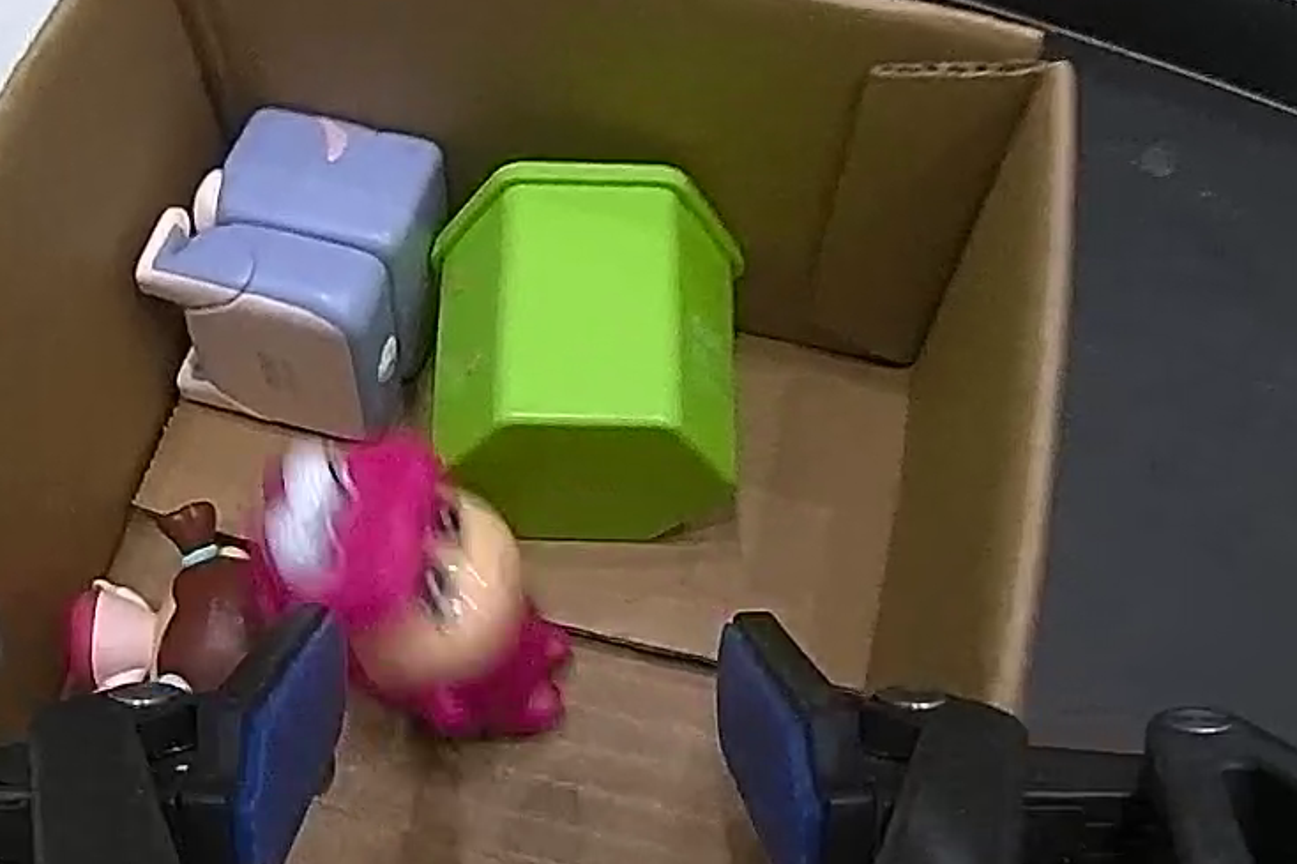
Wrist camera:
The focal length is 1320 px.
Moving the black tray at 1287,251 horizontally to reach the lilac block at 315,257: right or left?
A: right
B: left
B: left
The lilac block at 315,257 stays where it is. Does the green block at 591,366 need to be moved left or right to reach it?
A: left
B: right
A: left
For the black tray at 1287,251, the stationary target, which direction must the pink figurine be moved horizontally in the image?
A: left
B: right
B: right
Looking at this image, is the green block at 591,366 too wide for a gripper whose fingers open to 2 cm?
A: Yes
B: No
A: Yes
